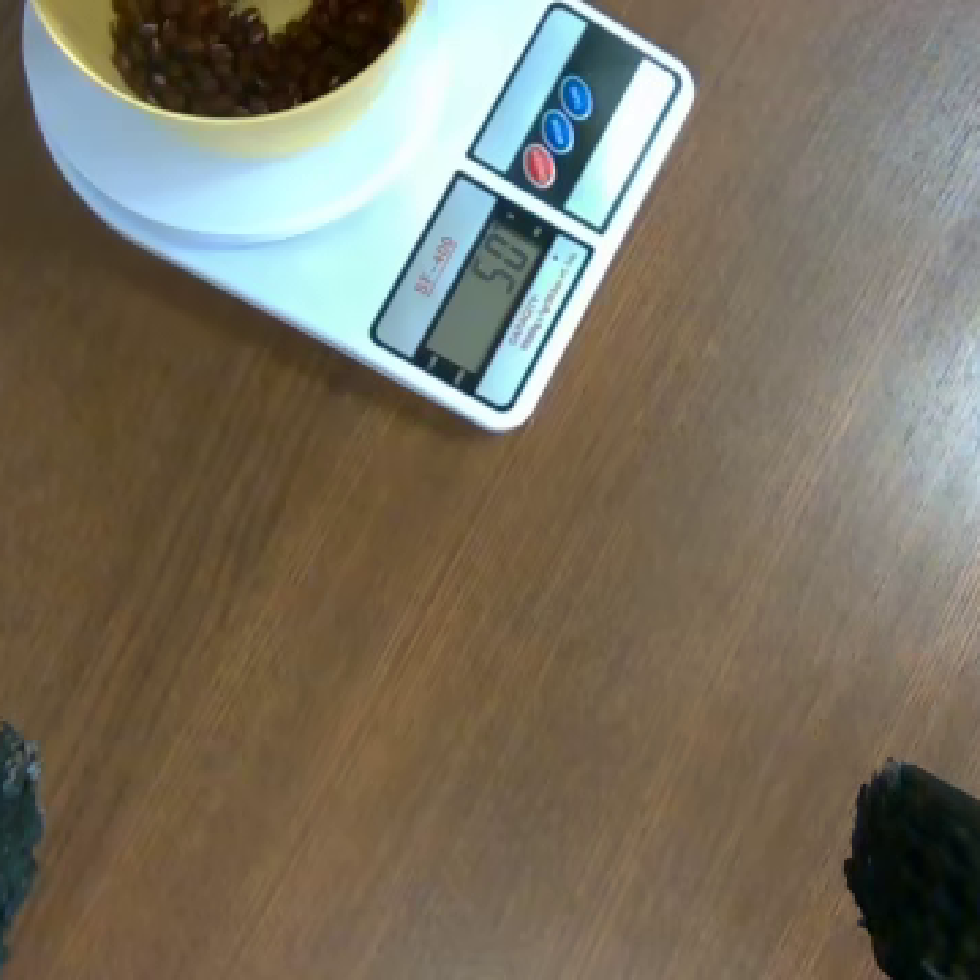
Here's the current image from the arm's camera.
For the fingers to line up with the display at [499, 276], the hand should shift 1.3 centimeters right.
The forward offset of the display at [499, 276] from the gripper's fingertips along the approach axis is 23.9 centimeters.
